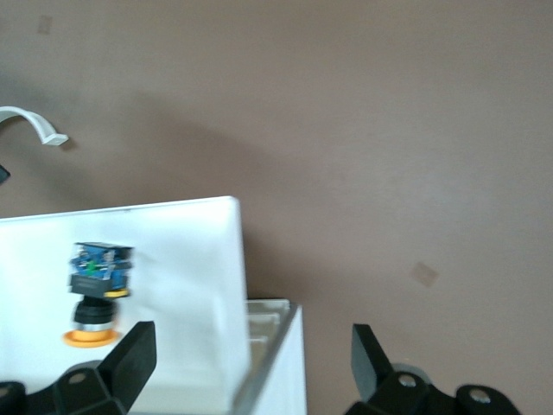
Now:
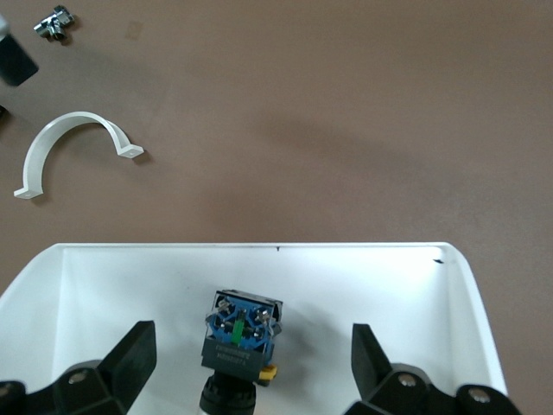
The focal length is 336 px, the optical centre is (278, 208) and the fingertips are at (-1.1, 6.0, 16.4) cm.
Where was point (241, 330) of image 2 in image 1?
[93, 267]
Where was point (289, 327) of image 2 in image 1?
[141, 264]
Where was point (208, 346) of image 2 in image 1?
[73, 279]
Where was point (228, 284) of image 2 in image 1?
[95, 238]
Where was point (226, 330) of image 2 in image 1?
[84, 268]
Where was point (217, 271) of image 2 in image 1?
[88, 229]
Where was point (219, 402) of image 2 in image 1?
[87, 314]
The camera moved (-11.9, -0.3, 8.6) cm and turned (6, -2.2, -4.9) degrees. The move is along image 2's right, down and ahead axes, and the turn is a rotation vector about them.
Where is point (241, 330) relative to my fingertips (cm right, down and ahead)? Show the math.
Same point in image 1: (93, 267)
Lens distortion: small
With the camera's turn undone = (93, 267) rotated by (-6, 2.2, 4.9) degrees = (100, 287)
Shift in x = 100 - 241 = -141 px
Pixels from centre = 100 - 278 = -178 px
Depth = (focal length × move right - pixels from centre × move ahead) / shift = (336 × (-11.9) - (-178) × 8.6) / (-141) = (-3998.4 - (-1530.8)) / (-141) = -2467.6 / (-141) = 17.5 cm
Right of the camera = (x - centre x) × depth / focal length = (241 - 278) × 17.5 / 336 = -1.9 cm
Down from the camera = (y - centre y) × depth / focal length = (330 - 208) × 17.5 / 336 = 6.4 cm
Offset = (right, down, depth) - fingertips = (-1.9, 6.4, 17.5) - (-1.1, 6.0, 16.4) = (-0.8, 0.4, 1.1) cm
Would closing now pinch that exact spot? maybe
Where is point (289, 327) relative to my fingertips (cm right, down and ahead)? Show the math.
Same point in image 1: (141, 264)
Lens distortion: small
With the camera's turn undone = (141, 264) rotated by (-6, 2.2, 4.9) degrees = (147, 288)
Shift in x = 147 - 289 = -142 px
Pixels from centre = 147 - 278 = -131 px
Depth = (focal length × move right - pixels from centre × move ahead) / shift = (336 × (-11.9) - (-131) × 8.6) / (-142) = (-3998.4 - (-1126.6)) / (-142) = -2871.8 / (-142) = 20.2 cm
Right of the camera = (x - centre x) × depth / focal length = (289 - 278) × 20.2 / 336 = 0.7 cm
Down from the camera = (y - centre y) × depth / focal length = (327 - 208) × 20.2 / 336 = 7.2 cm
Offset = (right, down, depth) - fingertips = (0.7, 7.2, 20.2) - (-1.1, 6.0, 16.4) = (1.8, 1.2, 3.8) cm
Would closing now pinch that exact spot? no
